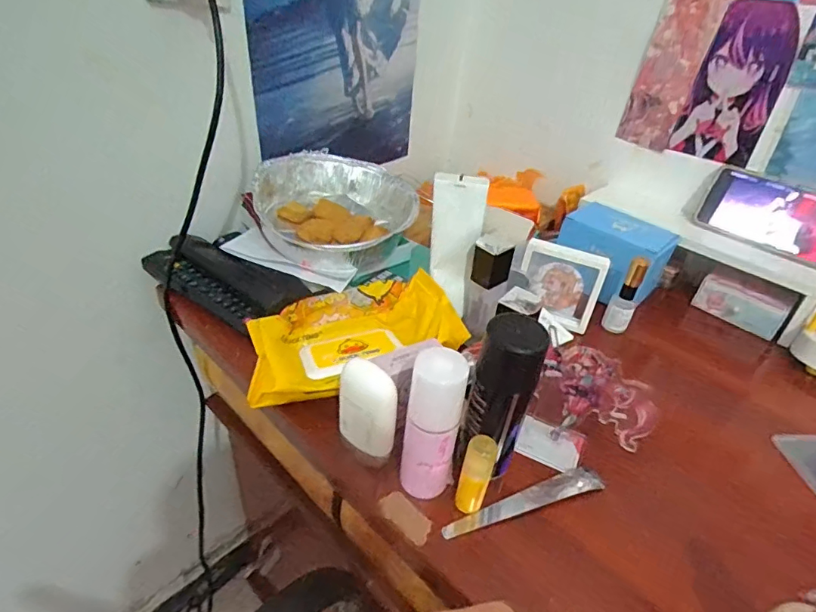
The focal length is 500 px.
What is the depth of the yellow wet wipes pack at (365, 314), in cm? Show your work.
Edge pixels: (246, 400), (460, 318)
Actual span ≈ 22.2 cm
Apparent span = √((460 − 246)² + (400 − 318)²) = 229 px
Distance = focal length × actual span ÷ apparent span = 500 × 22.2 ÷ 229 = 48.5 cm
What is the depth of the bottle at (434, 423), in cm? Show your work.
Edge pixels: (445, 347), (421, 500)
Actual span ≈ 11.1 cm
Apparent span = √((445 − 421)² + (500 − 347)²) = 155 px
Distance = focal length × actual span ÷ apparent span = 500 × 11.1 ÷ 155 = 35.8 cm
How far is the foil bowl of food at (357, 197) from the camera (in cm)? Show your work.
Edge pixels: (252, 208), (418, 208)
Actual span ≈ 19.5 cm
Apparent span = 418 − 252 = 166 px
Distance = focal length × actual span ÷ apparent span = 500 × 19.5 ÷ 166 = 58.7 cm
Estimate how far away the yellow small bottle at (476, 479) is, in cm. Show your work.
Edge pixels: (487, 435), (464, 514)
Actual span ≈ 6.0 cm
Apparent span = √((487 − 464)² + (514 − 435)²) = 82 px
Distance = focal length × actual span ÷ apparent span = 500 × 6.0 ÷ 82 = 36.6 cm
